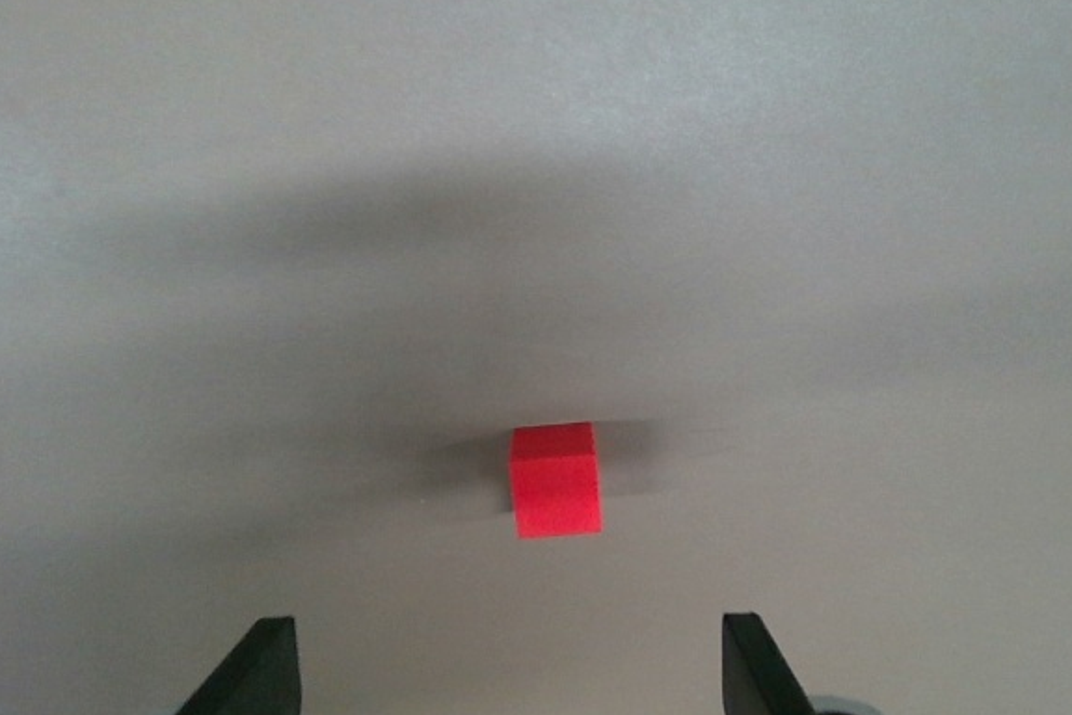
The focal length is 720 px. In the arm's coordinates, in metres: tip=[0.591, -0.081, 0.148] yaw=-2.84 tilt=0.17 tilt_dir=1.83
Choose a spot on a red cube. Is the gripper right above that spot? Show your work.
Red cube: at (551, 458)
Going straight down, the gripper lands at: (532, 399)
Error right in the picture ≈ 0.008 m
Error up in the picture ≈ -0.014 m
Picture right, in the arm's axes = (cos(yaw), sin(yaw)) = (cos(-2.84), sin(-2.84)) = (-0.955, -0.297)
Picture up, in the arm's axes = (-sin(yaw), cos(yaw)) = (0.297, -0.955)
Move = error right × picture right + error up × picture up = 0.008 × (-0.955, -0.297) + (-0.014) × (0.297, -0.955) = (-0.012, 0.011) m
New position = tip + move = (0.591, -0.081) + (-0.012, 0.011) = (0.579, -0.070) m
Distance to move = √((-0.012)² + 0.011²) = 0.016 m
Lined up (within 0.02 m)? 0.016 < 0.02, so yes
